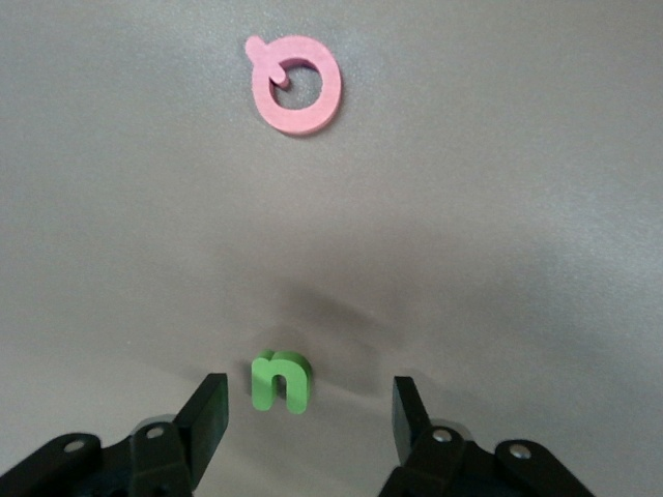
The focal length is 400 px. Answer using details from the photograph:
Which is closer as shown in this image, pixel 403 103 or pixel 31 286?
pixel 403 103

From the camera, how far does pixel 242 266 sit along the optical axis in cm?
16.4

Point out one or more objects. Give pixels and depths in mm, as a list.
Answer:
- pink letter (299, 82): 148 mm

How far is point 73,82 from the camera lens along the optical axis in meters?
0.156

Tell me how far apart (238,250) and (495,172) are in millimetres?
104

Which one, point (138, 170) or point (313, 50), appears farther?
point (138, 170)

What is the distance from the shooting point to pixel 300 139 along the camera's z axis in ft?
0.499

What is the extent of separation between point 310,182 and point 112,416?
0.466ft

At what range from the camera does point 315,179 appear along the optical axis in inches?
6.08

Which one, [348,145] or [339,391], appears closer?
[348,145]

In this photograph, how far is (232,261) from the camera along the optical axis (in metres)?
0.164

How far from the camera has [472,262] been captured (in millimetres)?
155

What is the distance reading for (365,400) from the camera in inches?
6.73

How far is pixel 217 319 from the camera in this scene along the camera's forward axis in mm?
170

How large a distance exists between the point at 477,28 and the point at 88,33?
0.144m

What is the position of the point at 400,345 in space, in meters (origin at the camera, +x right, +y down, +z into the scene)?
(0.027, 0.038, 0.165)

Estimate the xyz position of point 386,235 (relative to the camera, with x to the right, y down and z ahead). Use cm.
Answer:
(2.0, -0.7, 15.6)

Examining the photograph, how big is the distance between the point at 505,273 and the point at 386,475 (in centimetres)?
10.3
